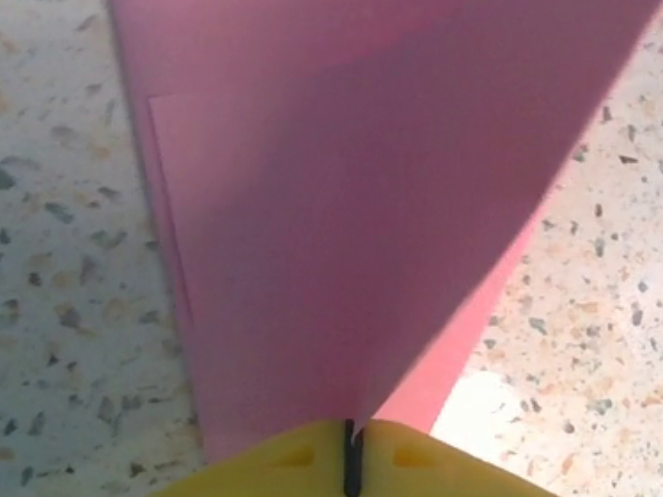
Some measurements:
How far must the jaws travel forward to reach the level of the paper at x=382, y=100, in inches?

1.7

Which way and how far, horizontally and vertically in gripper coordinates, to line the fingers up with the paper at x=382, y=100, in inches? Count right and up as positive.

0.2, 1.4

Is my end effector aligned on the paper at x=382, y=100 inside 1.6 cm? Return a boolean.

False

